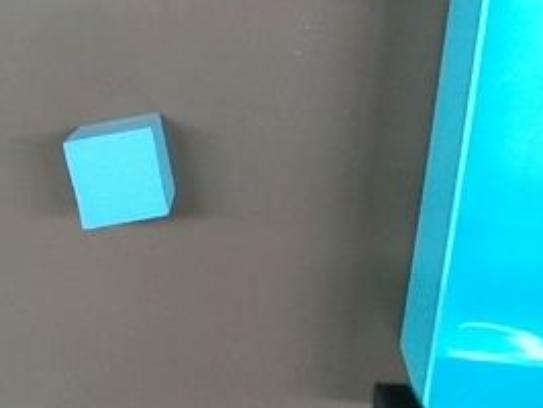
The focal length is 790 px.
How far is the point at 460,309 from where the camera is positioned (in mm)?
613

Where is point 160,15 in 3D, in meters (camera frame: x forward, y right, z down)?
(0.541, -0.078, -0.133)

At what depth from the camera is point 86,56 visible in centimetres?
54.5

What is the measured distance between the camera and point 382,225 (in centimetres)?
59.2

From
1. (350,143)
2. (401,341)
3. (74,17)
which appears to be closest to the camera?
(74,17)

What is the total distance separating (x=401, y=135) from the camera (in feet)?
1.888

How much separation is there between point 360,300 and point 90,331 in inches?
7.99

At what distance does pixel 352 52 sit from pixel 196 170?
139 millimetres

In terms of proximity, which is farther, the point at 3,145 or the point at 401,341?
the point at 401,341

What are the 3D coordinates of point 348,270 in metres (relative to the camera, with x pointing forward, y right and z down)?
(0.600, 0.055, 0.047)

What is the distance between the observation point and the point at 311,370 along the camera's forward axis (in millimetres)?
619

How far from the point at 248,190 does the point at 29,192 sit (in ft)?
0.524

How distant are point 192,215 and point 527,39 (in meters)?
0.268

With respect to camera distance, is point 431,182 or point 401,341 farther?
point 401,341

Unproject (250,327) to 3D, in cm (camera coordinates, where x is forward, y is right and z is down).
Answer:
(60.7, -1.7, 9.1)

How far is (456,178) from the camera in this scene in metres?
0.488

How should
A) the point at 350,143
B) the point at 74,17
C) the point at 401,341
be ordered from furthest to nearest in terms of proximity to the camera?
the point at 401,341 > the point at 350,143 > the point at 74,17

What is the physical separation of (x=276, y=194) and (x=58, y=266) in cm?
17.0

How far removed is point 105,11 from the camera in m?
0.537

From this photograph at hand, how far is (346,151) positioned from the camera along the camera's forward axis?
57.6 centimetres

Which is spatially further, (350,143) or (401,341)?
(401,341)

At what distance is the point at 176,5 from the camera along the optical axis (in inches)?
21.25

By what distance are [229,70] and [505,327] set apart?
282 millimetres
